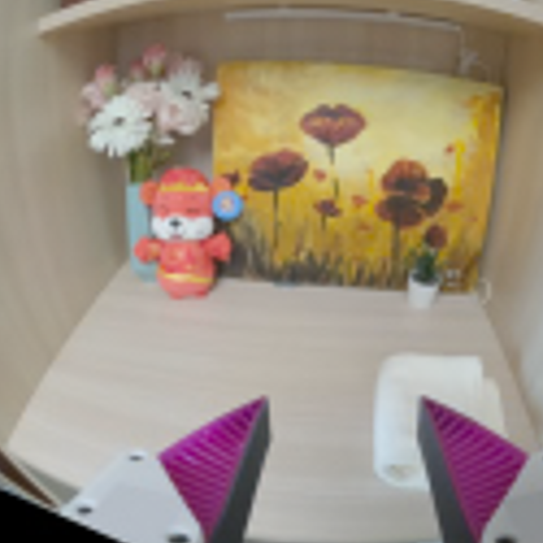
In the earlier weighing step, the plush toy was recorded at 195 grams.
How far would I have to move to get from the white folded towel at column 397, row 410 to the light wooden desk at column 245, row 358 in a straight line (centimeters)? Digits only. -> 23.8
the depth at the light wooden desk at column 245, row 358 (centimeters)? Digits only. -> 55.9
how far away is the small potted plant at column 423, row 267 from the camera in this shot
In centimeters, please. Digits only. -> 61.4
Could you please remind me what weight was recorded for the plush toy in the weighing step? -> The recorded weight was 195 grams.
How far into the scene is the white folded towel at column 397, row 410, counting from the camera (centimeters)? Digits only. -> 41.5
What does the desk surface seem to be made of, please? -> Wood or wood laminate
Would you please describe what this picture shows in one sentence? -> A gripper with magenta ridged fingers reaches over a pale desk holding a red plush toy, a vase of flowers, a painting, a little plant and a folded white cloth.
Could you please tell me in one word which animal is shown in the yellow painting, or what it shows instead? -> Flowers
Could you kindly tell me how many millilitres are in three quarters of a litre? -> 750 millilitres
